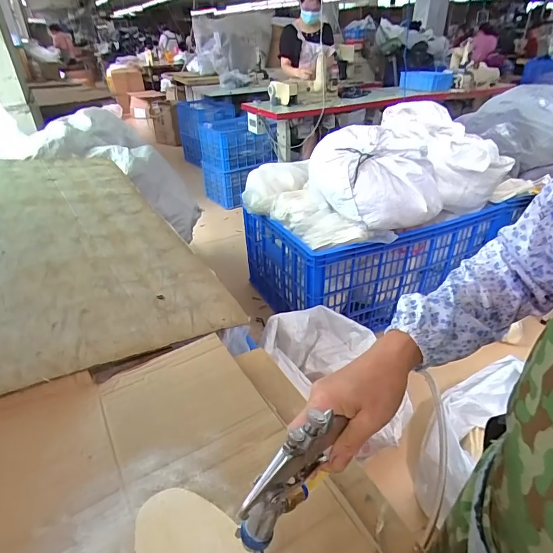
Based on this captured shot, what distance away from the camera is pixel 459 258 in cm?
173.3

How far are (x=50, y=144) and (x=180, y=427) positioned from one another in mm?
987

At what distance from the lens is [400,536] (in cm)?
41.7

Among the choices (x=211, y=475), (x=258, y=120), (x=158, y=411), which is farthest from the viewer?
(x=258, y=120)

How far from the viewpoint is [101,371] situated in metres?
0.612

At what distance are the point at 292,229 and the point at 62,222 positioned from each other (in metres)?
0.817

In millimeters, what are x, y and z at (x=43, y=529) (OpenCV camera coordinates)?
(-241, 260, 395)

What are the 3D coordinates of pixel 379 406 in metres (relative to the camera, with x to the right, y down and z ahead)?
(0.086, 0.108, 0.320)

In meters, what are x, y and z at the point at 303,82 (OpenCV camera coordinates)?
(0.178, -1.293, 2.550)

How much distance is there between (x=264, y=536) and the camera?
309 mm

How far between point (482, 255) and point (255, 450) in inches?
13.28

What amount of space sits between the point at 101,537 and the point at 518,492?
0.383m

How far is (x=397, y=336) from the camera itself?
35.0 centimetres

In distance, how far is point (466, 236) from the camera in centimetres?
168.3

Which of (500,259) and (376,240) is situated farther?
(376,240)

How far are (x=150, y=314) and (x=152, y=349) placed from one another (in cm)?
8.6

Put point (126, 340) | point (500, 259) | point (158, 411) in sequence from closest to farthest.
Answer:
1. point (500, 259)
2. point (158, 411)
3. point (126, 340)

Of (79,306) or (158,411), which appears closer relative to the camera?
(158,411)

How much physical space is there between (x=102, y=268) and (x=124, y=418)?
1.200 ft

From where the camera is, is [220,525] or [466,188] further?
[466,188]

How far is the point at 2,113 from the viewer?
155.2cm

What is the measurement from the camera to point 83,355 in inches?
22.73

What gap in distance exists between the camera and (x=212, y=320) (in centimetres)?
71.9
